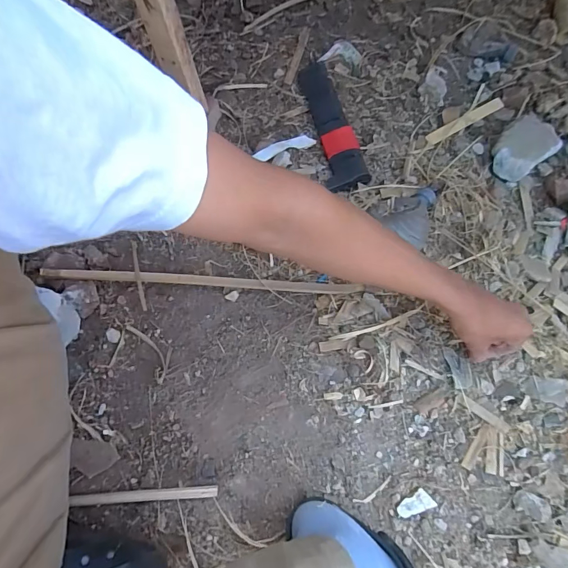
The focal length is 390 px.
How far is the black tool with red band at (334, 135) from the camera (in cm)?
71.7
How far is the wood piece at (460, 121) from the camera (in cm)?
74.9
